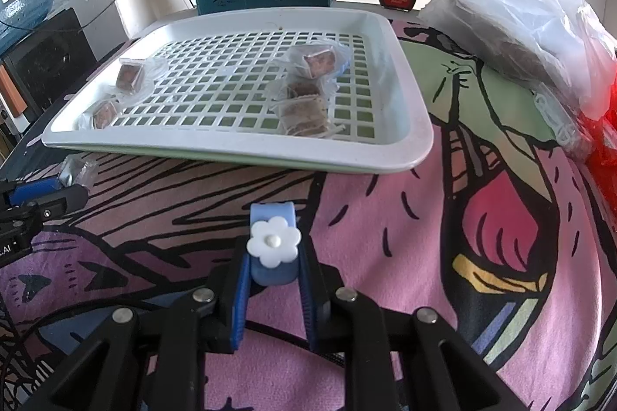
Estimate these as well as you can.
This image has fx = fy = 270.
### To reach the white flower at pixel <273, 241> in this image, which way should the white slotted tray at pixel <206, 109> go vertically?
down

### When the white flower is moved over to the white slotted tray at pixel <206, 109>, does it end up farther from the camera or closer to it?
farther

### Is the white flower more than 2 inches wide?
no

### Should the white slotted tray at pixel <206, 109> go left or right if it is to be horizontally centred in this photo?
right

